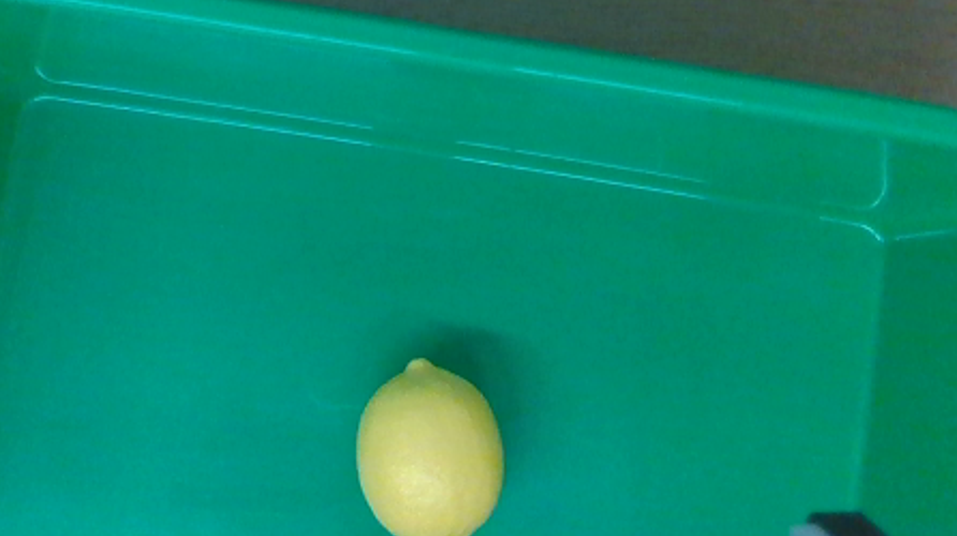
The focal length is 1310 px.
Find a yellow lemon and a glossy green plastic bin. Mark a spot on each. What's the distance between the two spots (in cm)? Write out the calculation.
Yellow lemon: at (430, 449), depth ≈ 45.9 cm
Glossy green plastic bin: at (114, 239), depth ≈ 51.8 cm
Difference in the image plane ≈ 13.9 cm
Depth difference = 51.8 - 45.9 = 5.9 cm
Total distance = √(difference in the image plane² + depth difference²) = √(13.9² + 5.9²) = 15.1 cm
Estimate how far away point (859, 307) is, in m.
0.515
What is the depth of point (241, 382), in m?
0.513
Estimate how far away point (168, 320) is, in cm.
51.5
